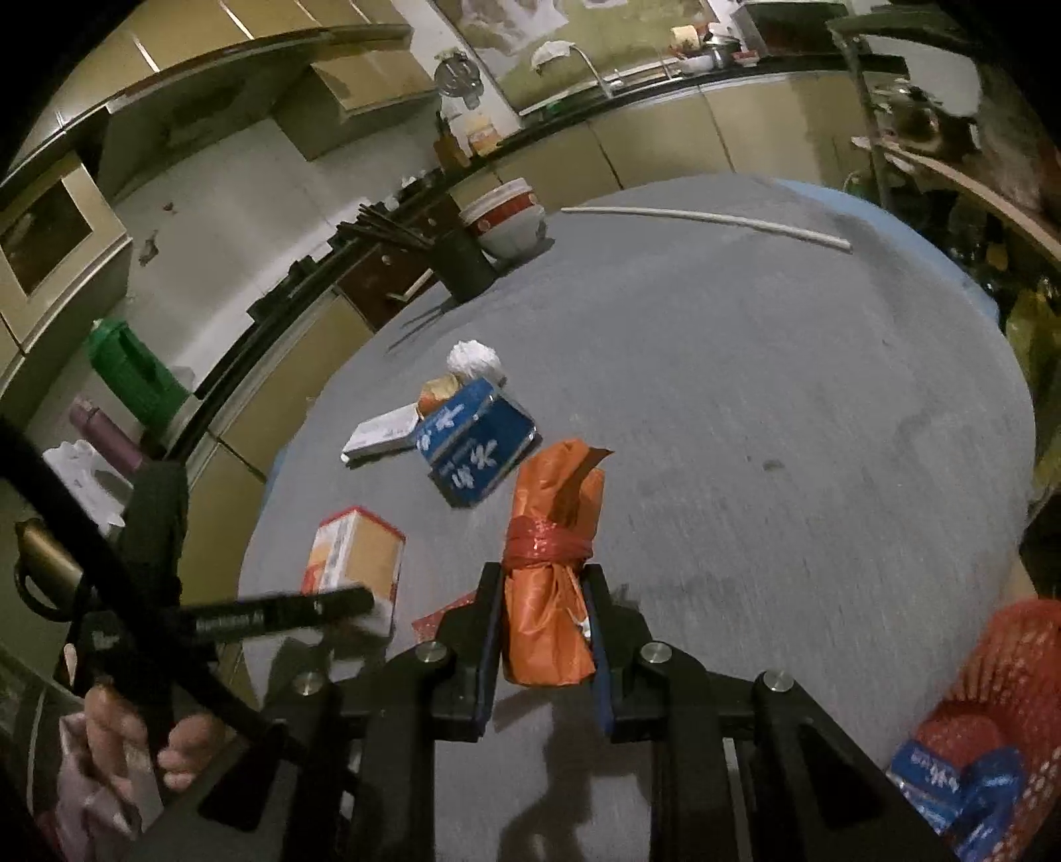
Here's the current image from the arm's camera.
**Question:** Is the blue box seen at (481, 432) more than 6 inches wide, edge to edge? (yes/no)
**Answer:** no

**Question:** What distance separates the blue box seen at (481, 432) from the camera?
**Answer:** It's about 25.6 centimetres away.

